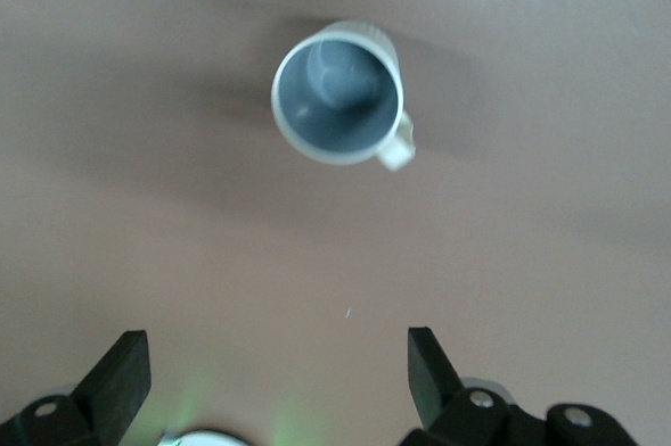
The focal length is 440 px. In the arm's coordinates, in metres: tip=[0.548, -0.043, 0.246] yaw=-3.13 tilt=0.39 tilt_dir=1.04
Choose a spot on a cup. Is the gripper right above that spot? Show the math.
Cup: at (340, 95)
Spot straight below the gripper: (350, 125)
Offset right in the image ≈ -0.009 m
Offset up in the image ≈ 0.028 m
Image right, in the arm's axes = (cos(yaw), sin(yaw)) = (cos(-3.13), sin(-3.13)) = (-1.000, -0.012)
Image up, in the arm's axes = (-sin(yaw), cos(yaw)) = (0.012, -1.000)
Move = offset right * image right + offset up * image up = -0.009 * (-1.000, -0.012) + 0.028 * (0.012, -1.000) = (0.009, -0.028) m
Target = tip + move = (0.548, -0.043) + (0.009, -0.028) = (0.557, -0.071) m
Distance to move = sqrt(0.009^2 + (-0.028)^2) = 0.029 m
Lined up (within 0.02 m)? 0.029 >= 0.02, so no
